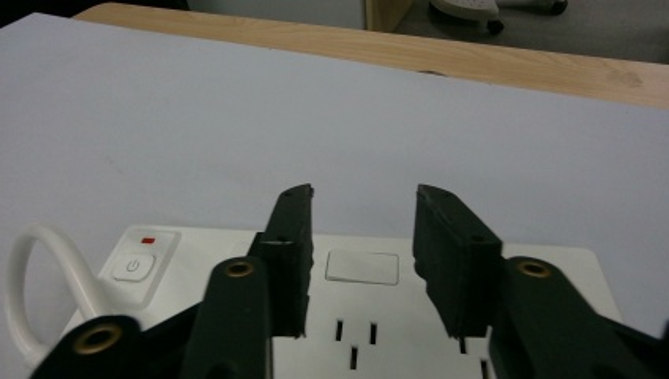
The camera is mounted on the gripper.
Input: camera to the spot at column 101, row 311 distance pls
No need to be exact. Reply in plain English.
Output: Estimated at 10 centimeters.
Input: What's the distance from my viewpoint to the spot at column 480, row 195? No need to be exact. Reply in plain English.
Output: Somewhere near 19 centimeters.
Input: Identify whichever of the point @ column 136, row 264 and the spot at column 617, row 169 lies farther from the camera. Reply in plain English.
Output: The spot at column 617, row 169 is further away.
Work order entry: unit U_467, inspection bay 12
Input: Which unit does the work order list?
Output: Unit U_467
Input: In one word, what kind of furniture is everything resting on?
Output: Table
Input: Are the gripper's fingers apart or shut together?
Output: Apart, so it's open
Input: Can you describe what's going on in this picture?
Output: A white power strip with a thick white cord lies on a pale sheet covering a wooden tabletop. Two dark gripper fingers reach in over it from the bottom of the view. Beyond the table edge, part of a wheeled chair base can be seen on the floor.
